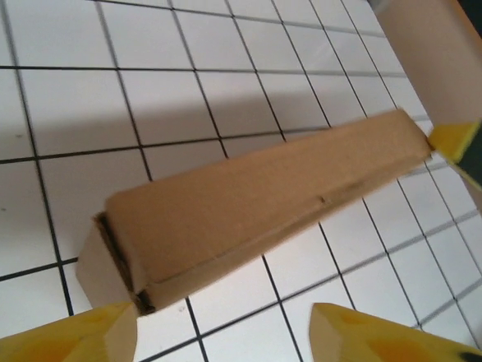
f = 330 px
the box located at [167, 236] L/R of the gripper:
left
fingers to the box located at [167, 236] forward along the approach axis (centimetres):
5.6
